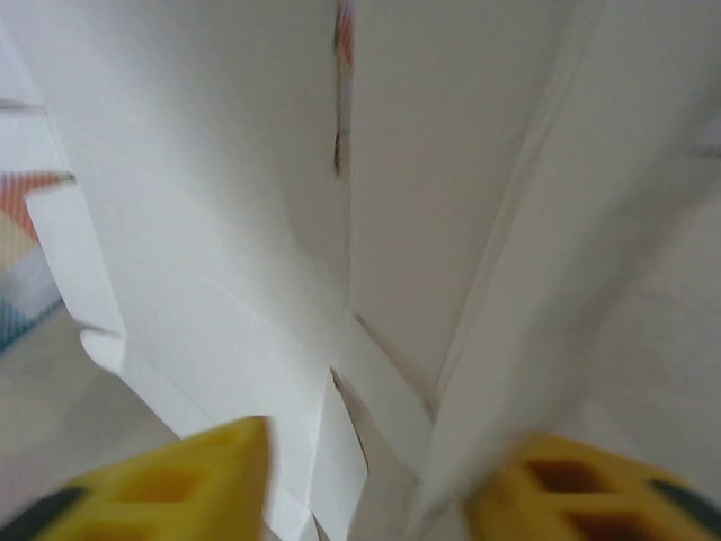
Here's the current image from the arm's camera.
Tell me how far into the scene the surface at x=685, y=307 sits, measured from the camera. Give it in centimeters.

31.2

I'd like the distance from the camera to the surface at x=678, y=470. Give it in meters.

0.246

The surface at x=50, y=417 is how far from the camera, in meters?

0.479

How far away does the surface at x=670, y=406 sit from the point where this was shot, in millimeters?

270

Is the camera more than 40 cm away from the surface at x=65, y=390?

Yes

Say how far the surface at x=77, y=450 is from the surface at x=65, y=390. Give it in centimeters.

10.5

